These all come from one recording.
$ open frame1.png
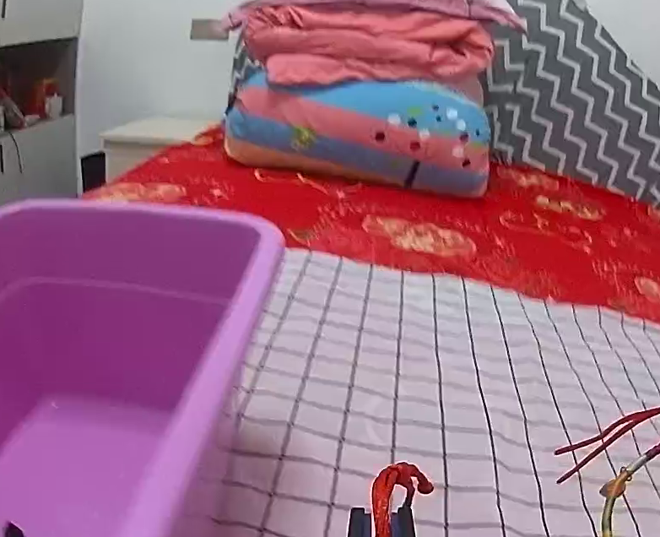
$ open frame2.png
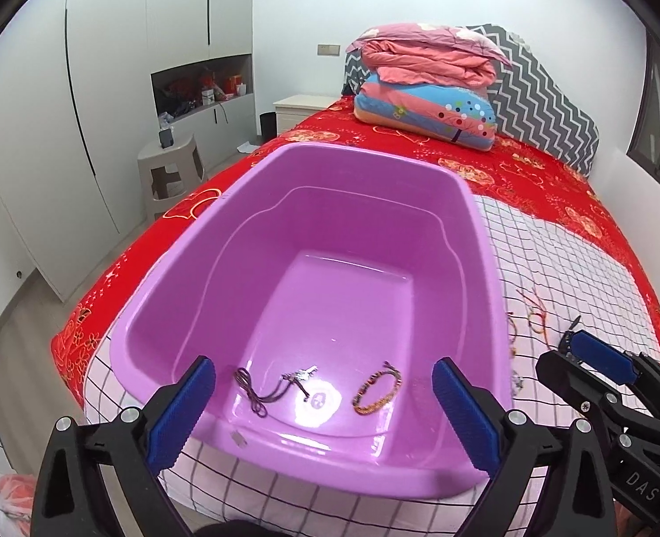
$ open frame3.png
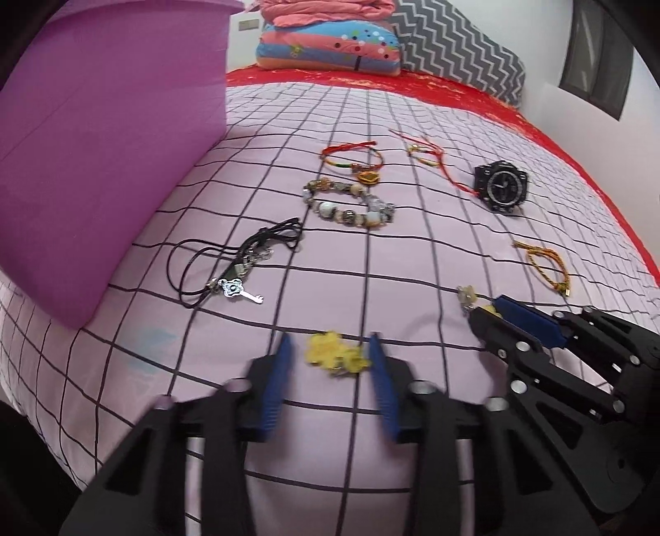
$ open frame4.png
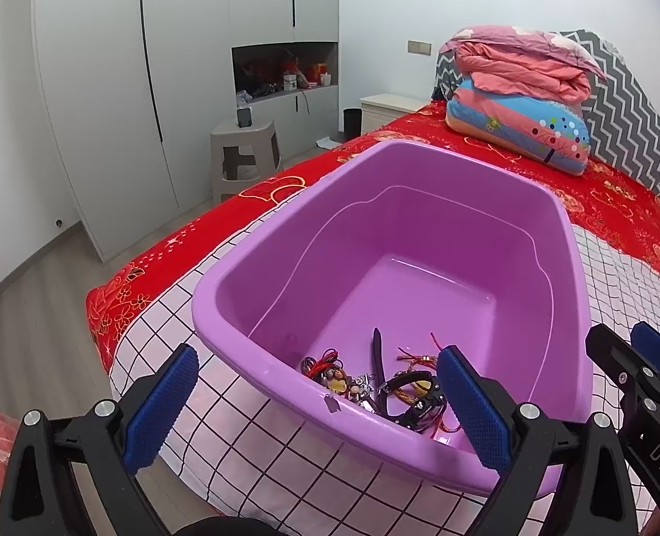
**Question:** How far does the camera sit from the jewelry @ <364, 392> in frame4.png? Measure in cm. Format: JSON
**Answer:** {"value_cm": 30.5}

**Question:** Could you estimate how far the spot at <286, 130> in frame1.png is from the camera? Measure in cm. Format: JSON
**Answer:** {"value_cm": 117.4}

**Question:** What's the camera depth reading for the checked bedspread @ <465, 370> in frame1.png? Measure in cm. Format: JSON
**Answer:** {"value_cm": 57.2}

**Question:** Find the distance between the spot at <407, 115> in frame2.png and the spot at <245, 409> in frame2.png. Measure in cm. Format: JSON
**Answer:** {"value_cm": 114.3}

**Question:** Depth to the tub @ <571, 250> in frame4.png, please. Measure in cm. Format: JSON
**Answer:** {"value_cm": 20.7}

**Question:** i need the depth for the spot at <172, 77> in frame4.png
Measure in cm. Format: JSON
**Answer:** {"value_cm": 108.4}

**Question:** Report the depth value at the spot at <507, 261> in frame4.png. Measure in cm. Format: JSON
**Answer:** {"value_cm": 37.0}

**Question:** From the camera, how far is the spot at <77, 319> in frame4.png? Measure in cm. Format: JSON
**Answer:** {"value_cm": 97.7}

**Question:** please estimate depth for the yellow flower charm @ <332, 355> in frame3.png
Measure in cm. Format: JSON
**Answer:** {"value_cm": 11.9}

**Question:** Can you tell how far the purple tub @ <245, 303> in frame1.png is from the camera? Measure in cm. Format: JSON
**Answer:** {"value_cm": 26.5}

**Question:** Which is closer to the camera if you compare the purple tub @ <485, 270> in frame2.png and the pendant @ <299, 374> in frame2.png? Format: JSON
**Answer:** {"value": "purple tub"}

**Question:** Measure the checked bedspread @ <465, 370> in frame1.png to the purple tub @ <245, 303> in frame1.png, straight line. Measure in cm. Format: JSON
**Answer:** {"value_cm": 37.9}

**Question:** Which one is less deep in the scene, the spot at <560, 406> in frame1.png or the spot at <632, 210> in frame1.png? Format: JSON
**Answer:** {"value": "spot at <560, 406> in frame1.png"}

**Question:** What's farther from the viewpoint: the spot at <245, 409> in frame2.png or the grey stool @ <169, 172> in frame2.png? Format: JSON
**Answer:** {"value": "grey stool @ <169, 172> in frame2.png"}

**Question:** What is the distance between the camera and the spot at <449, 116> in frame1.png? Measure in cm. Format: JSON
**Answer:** {"value_cm": 114.2}

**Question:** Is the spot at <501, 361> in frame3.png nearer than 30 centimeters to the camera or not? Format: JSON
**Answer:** {"value": true}

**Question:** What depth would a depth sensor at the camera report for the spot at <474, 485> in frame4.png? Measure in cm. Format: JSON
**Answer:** {"value_cm": 9.0}

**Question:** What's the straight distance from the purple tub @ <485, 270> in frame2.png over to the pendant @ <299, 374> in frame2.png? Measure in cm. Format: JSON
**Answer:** {"value_cm": 23.9}

